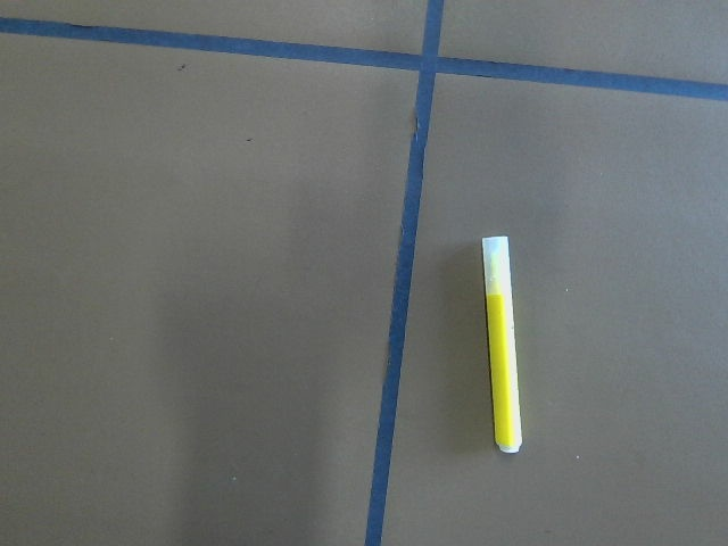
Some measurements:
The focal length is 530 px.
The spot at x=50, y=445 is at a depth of 347mm.
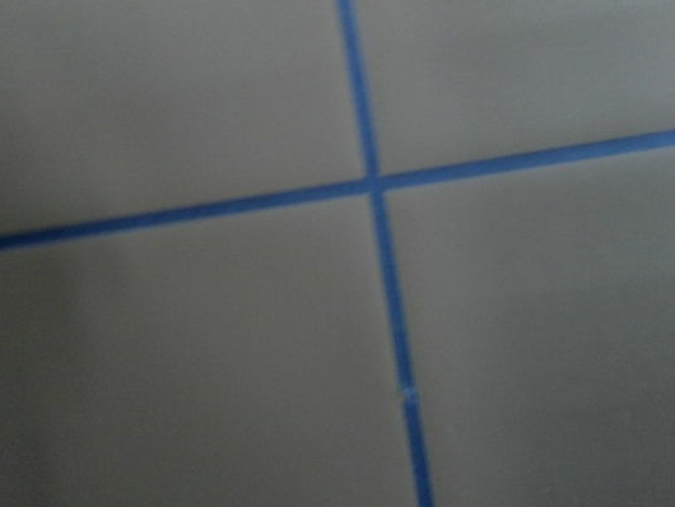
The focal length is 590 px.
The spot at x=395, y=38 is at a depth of 370mm.
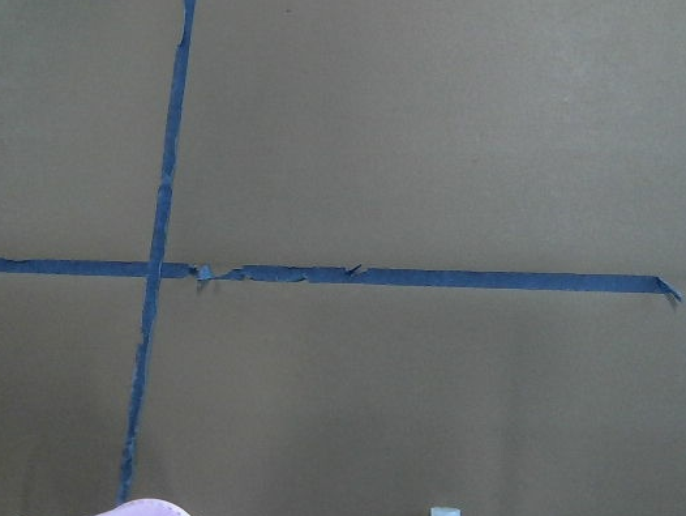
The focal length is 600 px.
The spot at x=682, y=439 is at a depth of 320mm.
